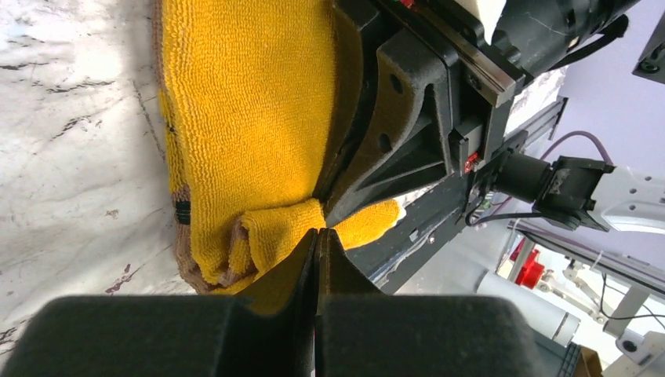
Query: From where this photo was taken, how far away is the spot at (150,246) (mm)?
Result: 146 mm, roughly.
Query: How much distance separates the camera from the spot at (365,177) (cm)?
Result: Somewhere near 16.4 cm.
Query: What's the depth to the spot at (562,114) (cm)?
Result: 68.7 cm, roughly.
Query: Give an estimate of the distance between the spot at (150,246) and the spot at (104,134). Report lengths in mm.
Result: That's roughly 53 mm.
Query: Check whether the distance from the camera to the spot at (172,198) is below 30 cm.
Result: yes
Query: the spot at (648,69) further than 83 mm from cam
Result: yes
